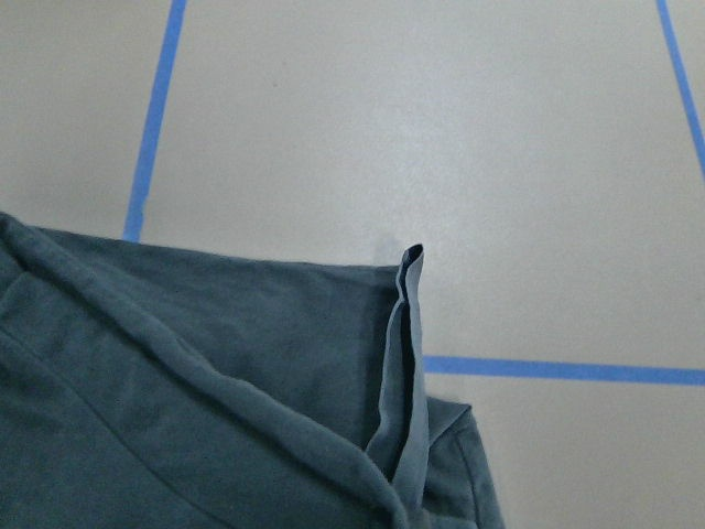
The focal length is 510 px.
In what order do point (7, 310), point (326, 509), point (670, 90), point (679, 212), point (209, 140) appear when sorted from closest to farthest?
point (326, 509)
point (7, 310)
point (209, 140)
point (679, 212)
point (670, 90)

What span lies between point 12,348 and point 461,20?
378 millimetres

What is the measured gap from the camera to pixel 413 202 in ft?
1.087

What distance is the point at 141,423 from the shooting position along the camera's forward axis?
9.73 inches

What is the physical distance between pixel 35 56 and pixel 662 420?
1.480ft

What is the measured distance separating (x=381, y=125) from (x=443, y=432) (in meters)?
0.204

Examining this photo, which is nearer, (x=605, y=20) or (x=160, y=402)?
(x=160, y=402)

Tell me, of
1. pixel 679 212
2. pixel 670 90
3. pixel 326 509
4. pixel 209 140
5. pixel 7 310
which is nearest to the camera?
pixel 326 509

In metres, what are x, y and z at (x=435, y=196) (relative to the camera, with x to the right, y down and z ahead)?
(0.054, -0.044, 0.336)

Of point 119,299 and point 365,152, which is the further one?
point 365,152

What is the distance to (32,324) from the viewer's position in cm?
26.3

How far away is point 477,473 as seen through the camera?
269 millimetres

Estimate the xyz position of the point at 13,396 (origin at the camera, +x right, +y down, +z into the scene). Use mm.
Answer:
(-166, 65, 248)

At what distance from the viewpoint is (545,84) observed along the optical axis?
1.281 ft

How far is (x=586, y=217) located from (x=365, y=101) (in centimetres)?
17.2

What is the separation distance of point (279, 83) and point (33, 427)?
0.251 meters

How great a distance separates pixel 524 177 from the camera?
352mm

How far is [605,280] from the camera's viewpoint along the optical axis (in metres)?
0.331

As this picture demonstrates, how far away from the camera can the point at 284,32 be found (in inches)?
14.55

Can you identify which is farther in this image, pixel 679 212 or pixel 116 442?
pixel 679 212

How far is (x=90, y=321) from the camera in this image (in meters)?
0.265

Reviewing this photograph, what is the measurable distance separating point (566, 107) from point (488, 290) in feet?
0.557

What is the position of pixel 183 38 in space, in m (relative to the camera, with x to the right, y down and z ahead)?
(-0.118, -0.156, 0.353)
